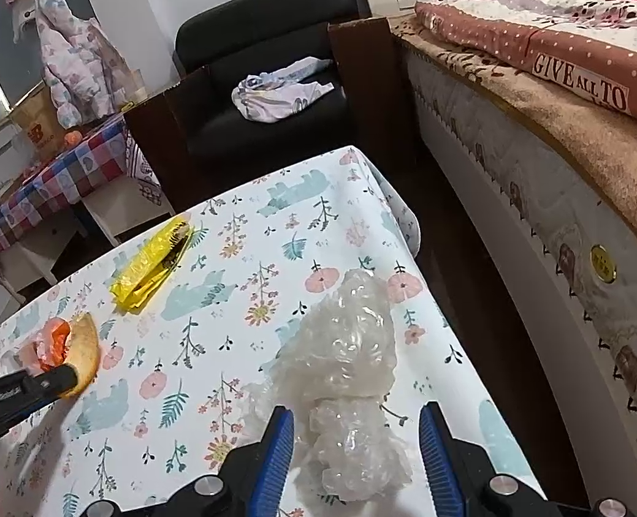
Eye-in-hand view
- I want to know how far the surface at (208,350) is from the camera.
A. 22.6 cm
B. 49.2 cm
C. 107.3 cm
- A.
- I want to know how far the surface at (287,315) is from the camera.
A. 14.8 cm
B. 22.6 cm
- B.
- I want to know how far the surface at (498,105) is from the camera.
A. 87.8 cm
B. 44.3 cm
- B.
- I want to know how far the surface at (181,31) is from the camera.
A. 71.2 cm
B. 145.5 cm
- B.
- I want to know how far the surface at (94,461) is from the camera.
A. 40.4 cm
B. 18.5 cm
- B.
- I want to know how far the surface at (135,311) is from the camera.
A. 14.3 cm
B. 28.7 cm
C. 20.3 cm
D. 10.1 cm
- B.
